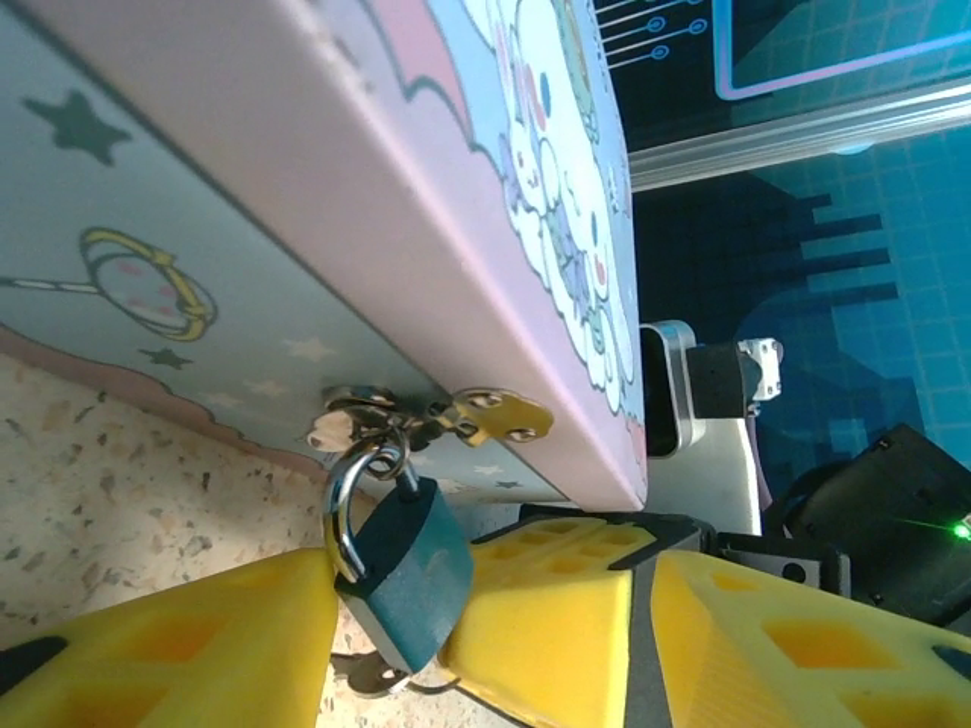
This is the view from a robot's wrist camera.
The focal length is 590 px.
> does the tool need to go right to center on the padlock
Nope.
> Camera-to-padlock range in centimetres? Digits only.
8.7
